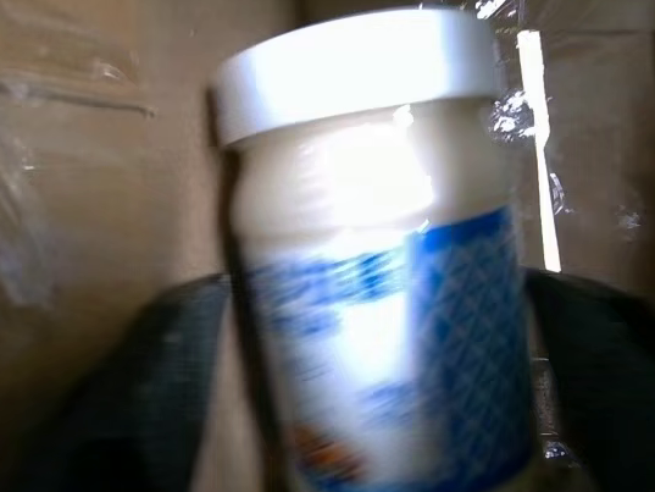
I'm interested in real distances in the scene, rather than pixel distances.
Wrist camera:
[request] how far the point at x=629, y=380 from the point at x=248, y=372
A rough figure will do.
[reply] 7 cm.
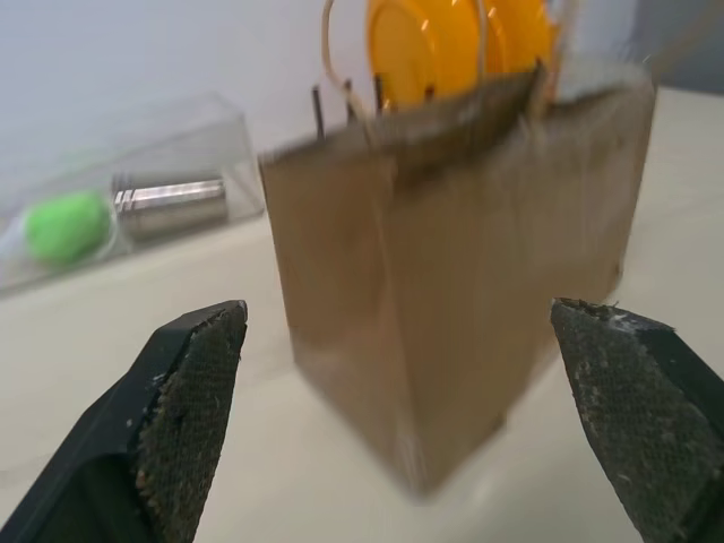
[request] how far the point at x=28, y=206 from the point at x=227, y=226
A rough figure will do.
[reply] 16 cm.
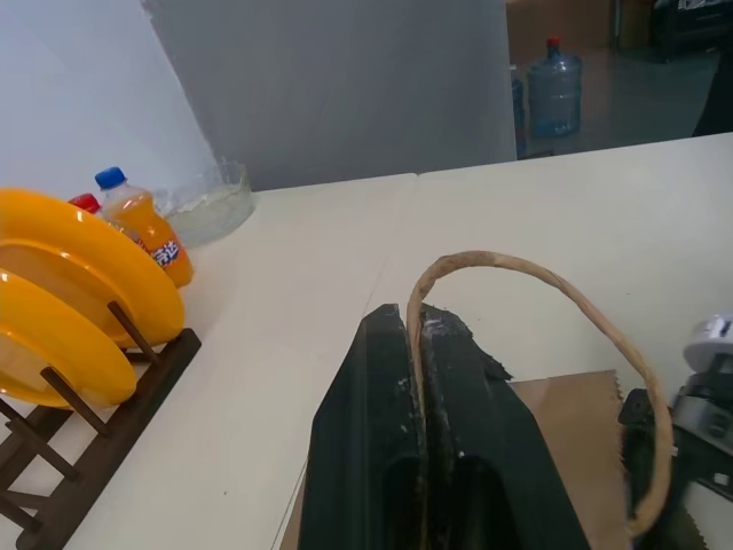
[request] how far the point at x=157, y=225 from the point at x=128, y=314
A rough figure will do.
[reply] 17 cm.
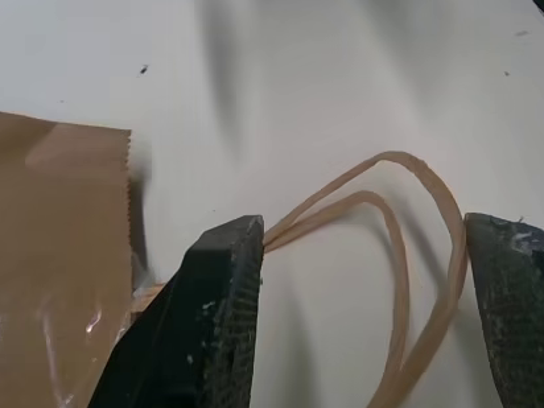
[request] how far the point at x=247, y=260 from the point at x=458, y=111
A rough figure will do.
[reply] 9 cm.
